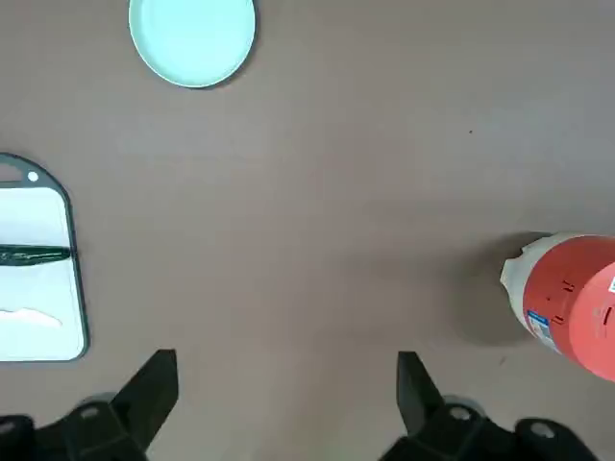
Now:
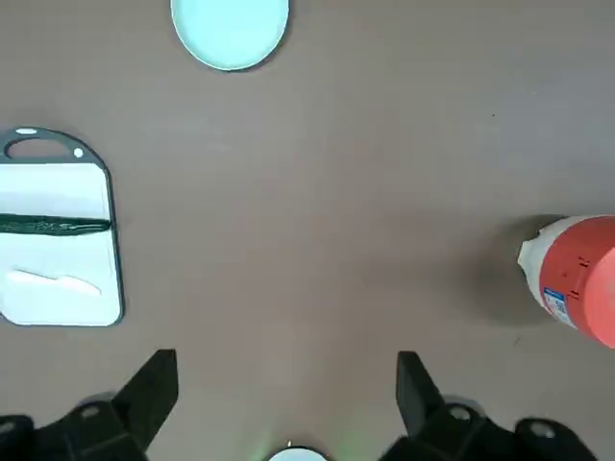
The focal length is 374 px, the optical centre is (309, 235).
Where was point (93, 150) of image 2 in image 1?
[49, 173]
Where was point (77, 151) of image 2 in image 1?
[31, 174]
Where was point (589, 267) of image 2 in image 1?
[574, 292]
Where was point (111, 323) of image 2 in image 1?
[75, 356]
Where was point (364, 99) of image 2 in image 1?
[338, 116]
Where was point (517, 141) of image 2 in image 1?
[496, 157]
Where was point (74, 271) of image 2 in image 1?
[32, 302]
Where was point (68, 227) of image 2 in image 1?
[23, 256]
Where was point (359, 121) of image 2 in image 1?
[333, 139]
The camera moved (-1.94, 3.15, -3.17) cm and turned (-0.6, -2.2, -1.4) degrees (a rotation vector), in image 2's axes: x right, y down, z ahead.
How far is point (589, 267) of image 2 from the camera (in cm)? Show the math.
Match in image 1: (574, 292)
Lens distortion: small
With the camera's turn undone = (574, 292) rotated by (0.6, 2.2, 1.4) degrees = (594, 296)
Disparity in y = 296 - 267 = 29 px
Pixels from centre = 296 - 235 = 61 px
Depth = (focal length * move down - pixels from centre * move ahead) / disparity = (374 * 3.15 - 61 * (-3.17)) / 29 = (1178.1 - (-193.37)) / 29 = 1371.47 / 29 = 47.3 cm
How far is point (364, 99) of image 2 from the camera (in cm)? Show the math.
Match in image 1: (338, 116)
Lens distortion: small
With the camera's turn undone = (338, 116) rotated by (0.6, 2.2, 1.4) degrees = (356, 112)
Disparity in y = 112 - 99 = 13 px
Pixels from centre = 112 - 235 = -123 px
Depth = (focal length * move down - pixels from centre * move ahead) / disparity = (374 * 3.15 - (-123) * (-3.17)) / 13 = (1178.1 - 389.91) / 13 = 788.19 / 13 = 60.6 cm
